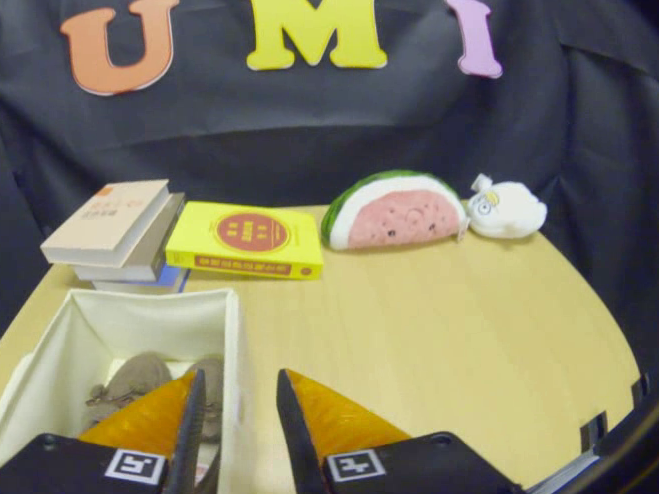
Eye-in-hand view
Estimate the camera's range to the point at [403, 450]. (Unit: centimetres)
7.3 cm.

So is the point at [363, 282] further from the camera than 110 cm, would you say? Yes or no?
No.

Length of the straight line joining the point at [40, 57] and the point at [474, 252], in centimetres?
127.8 cm.

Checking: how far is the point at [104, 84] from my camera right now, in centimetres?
58.3 cm.

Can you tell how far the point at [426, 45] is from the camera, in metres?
0.676 m.

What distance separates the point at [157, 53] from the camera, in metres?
0.580 m.

